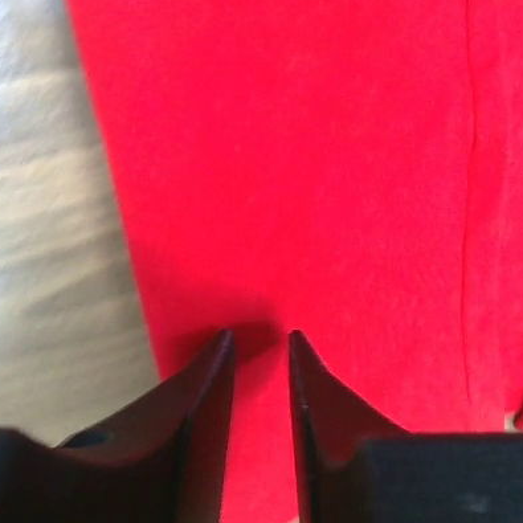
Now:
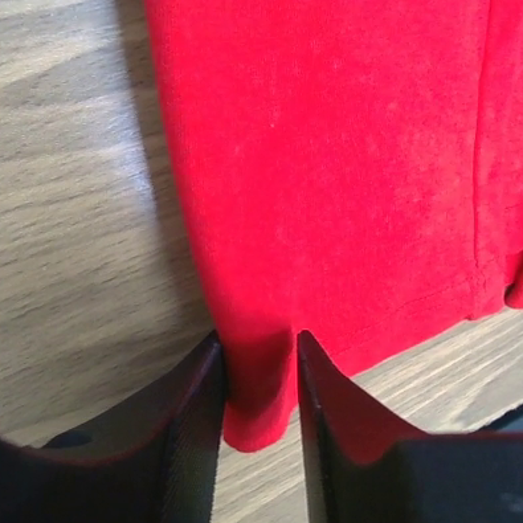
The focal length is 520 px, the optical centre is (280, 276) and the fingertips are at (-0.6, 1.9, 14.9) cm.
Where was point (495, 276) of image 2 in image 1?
[493, 411]
